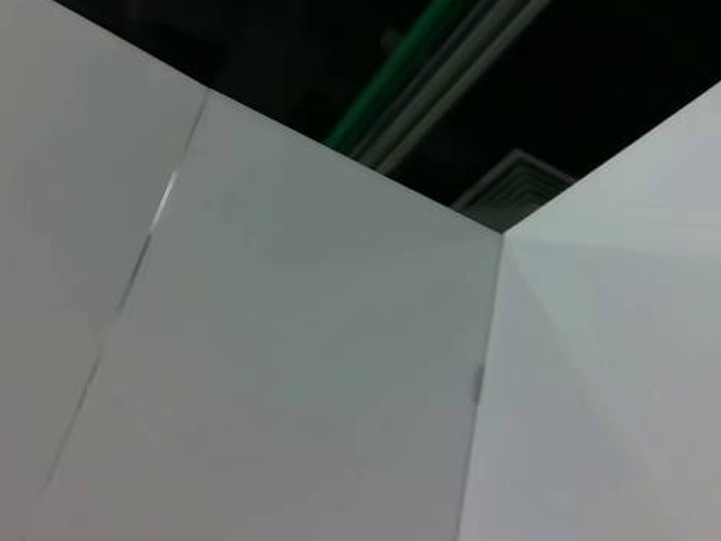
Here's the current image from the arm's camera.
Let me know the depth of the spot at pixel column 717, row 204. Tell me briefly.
It's roughly 0.710 meters from the lens.
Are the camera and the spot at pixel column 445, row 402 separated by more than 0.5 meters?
yes
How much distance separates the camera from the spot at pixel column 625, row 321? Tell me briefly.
Looks like 0.766 meters.
